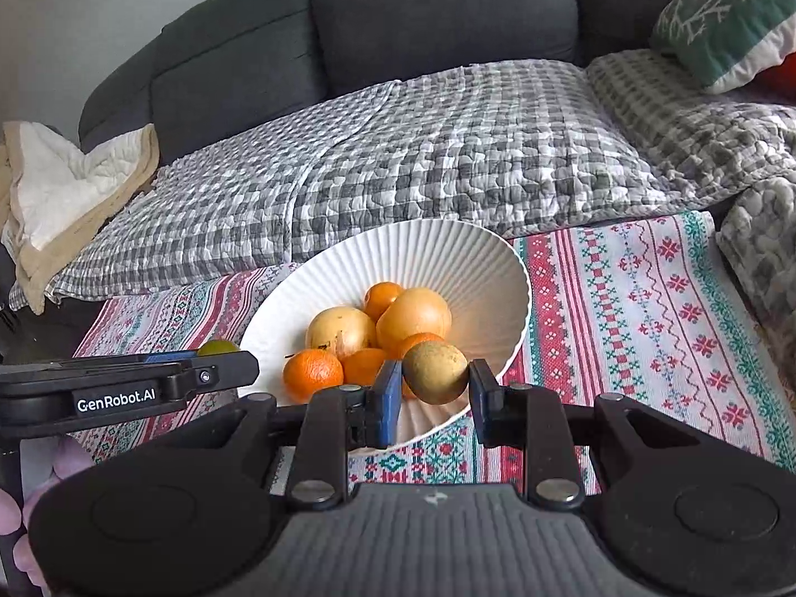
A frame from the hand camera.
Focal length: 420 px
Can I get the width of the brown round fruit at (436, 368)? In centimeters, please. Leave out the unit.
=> 2.1
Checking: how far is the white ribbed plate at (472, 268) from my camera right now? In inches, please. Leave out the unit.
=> 11.7
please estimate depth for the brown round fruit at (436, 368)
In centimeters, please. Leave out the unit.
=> 13.5
